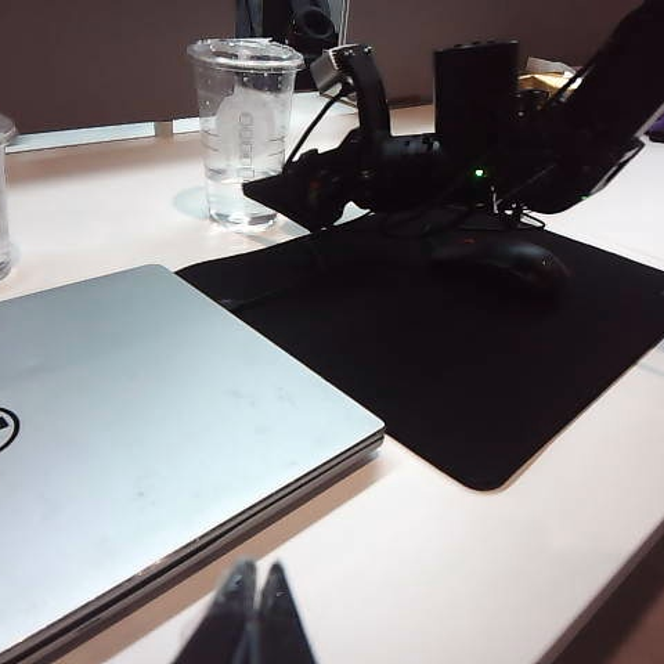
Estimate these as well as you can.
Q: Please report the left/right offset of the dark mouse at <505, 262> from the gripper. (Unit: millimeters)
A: 150 millimeters right.
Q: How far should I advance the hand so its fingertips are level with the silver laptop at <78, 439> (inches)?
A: 6.6 inches.
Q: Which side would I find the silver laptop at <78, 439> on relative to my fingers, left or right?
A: Left.
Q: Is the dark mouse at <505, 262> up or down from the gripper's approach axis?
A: Down.
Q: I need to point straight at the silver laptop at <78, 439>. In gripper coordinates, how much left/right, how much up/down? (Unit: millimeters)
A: 106 millimeters left, then 106 millimeters down.
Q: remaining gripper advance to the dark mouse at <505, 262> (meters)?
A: 0.398 meters.
